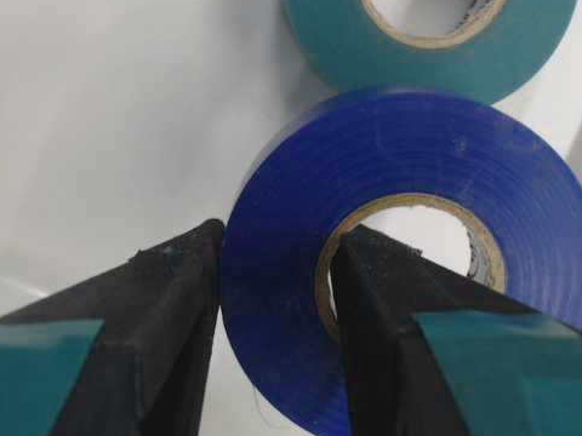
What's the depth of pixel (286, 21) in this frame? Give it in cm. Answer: 20.1
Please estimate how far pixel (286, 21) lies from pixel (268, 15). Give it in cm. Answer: 0.5
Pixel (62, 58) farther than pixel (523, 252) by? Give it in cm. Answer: 6.6
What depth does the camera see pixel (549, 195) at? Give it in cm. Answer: 13.1
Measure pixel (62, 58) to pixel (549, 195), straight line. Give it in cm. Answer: 12.9
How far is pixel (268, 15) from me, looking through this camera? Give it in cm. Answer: 20.1
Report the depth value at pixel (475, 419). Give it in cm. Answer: 7.2
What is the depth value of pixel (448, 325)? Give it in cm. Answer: 8.7
